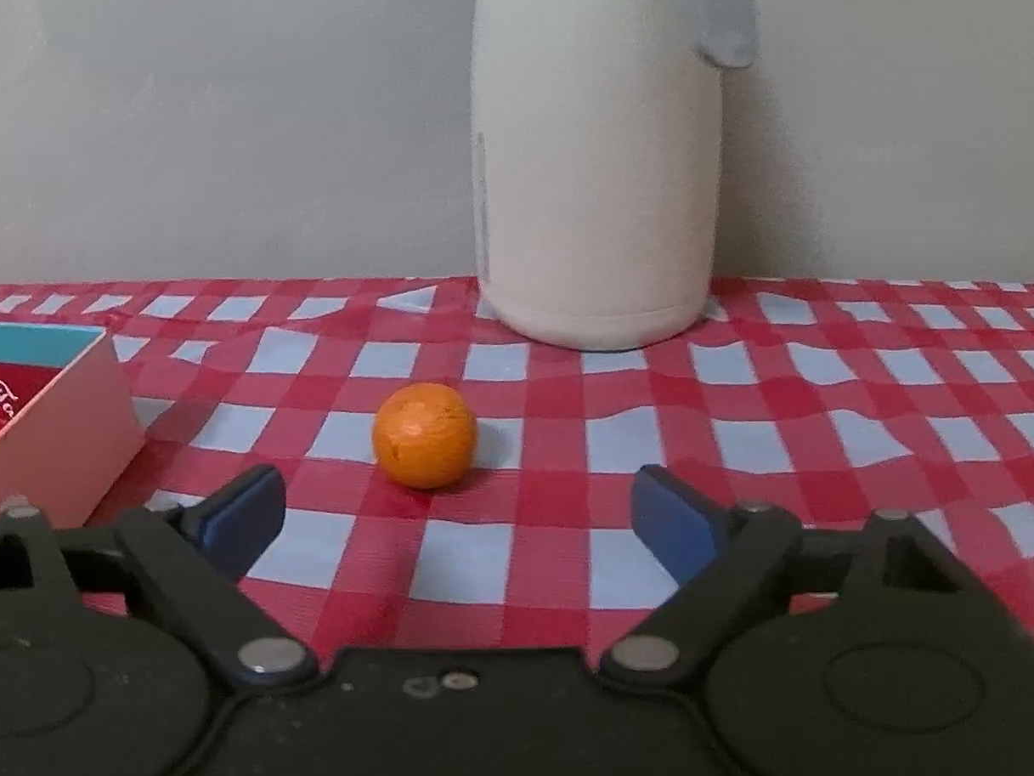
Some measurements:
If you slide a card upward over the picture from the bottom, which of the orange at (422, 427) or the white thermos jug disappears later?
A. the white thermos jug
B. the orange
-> A. the white thermos jug
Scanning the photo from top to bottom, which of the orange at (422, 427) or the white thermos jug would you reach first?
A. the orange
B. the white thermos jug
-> B. the white thermos jug
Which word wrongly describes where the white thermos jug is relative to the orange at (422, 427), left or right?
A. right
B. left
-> B. left
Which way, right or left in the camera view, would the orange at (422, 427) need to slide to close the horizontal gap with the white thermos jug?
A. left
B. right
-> B. right
